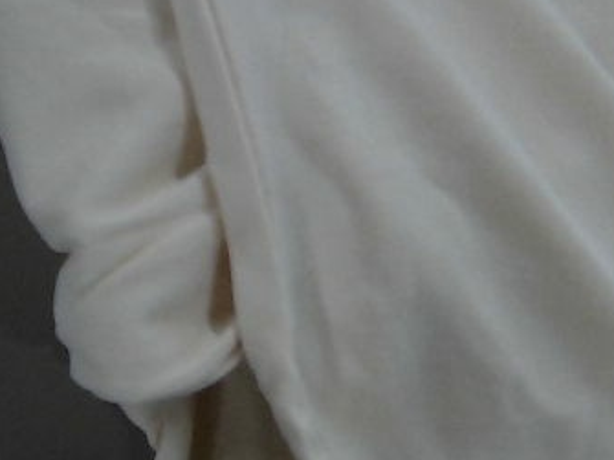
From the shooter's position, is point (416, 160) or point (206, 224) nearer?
point (206, 224)

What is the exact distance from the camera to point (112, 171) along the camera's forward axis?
5.18 inches

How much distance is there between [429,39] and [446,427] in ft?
0.239

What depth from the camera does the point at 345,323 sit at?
0.151 meters

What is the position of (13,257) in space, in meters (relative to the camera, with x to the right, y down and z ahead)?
(-0.055, 0.005, 0.155)

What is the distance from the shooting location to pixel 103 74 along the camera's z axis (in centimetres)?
13.3

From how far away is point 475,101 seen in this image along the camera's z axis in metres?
0.165

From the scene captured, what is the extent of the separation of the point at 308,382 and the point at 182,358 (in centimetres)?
2.5

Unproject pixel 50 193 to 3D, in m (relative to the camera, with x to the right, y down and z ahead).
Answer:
(-0.040, -0.006, 0.130)

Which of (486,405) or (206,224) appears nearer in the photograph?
(206,224)

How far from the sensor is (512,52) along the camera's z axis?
176mm

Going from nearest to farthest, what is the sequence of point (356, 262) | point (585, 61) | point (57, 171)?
point (57, 171), point (356, 262), point (585, 61)

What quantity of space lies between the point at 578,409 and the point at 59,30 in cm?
11.9

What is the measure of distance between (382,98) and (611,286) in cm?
5.9

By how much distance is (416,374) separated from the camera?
0.157 metres

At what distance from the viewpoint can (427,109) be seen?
0.161 m

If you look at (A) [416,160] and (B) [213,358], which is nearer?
(B) [213,358]

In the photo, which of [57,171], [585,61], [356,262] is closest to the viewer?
[57,171]

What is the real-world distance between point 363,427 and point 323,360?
15 millimetres

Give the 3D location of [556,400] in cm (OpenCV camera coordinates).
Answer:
(4.7, 3.3, 16.7)

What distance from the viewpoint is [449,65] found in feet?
0.539

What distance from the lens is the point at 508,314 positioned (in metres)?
0.164
